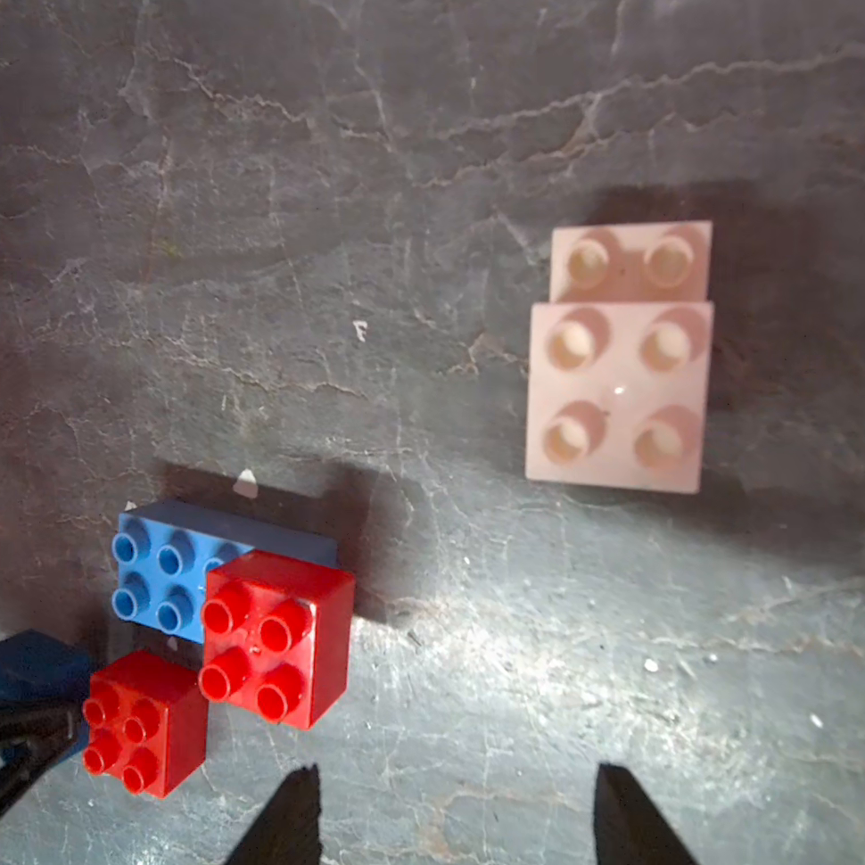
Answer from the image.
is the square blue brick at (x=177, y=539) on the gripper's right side no
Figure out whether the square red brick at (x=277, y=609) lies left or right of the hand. left
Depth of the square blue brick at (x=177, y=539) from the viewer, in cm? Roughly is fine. 17
